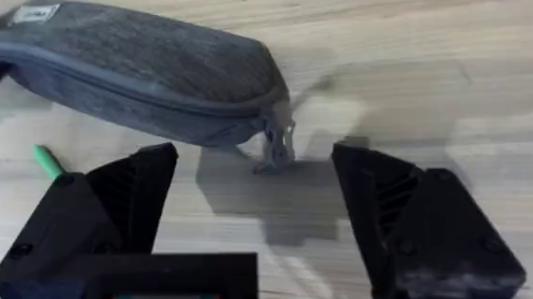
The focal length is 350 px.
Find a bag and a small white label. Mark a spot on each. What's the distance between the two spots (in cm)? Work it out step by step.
Bag: at (179, 79), depth: about 17.9 cm
Small white label: at (30, 13), depth: about 24.2 cm
Difference in the image plane: about 13.0 cm
Depth difference = 24.2 - 17.9 = 6.3 cm
Straight-line distance = sqrt(difference in the image plane^2 + depth difference^2) = sqrt(13.0^2 + 6.3^2) = 14.4 cm
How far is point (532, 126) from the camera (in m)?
0.21
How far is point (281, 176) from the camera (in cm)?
25.5
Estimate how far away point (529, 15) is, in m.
0.21
